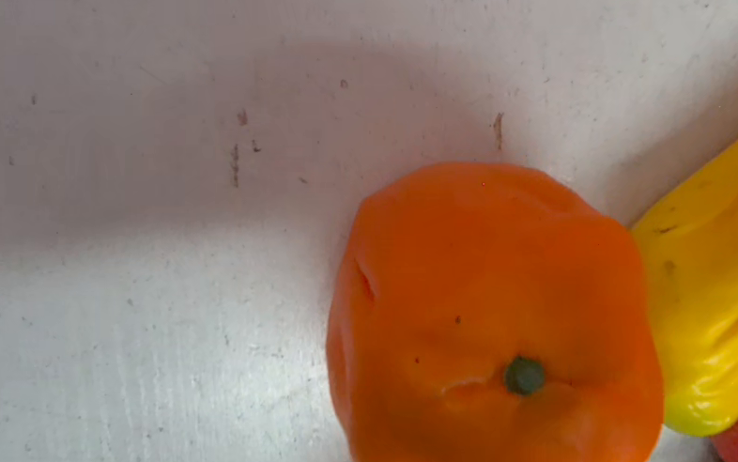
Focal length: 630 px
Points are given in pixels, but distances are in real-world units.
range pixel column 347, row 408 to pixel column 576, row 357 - 4 centimetres
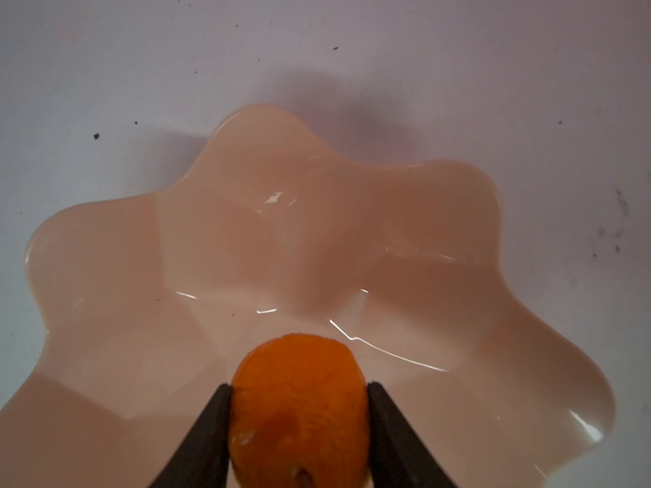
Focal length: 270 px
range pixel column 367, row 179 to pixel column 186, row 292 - 12 centimetres
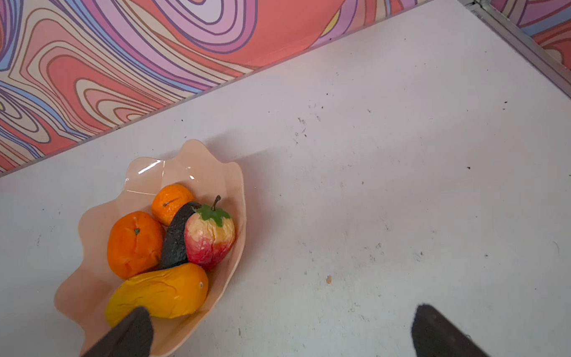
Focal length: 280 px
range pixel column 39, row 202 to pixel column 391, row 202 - 66 centimetres
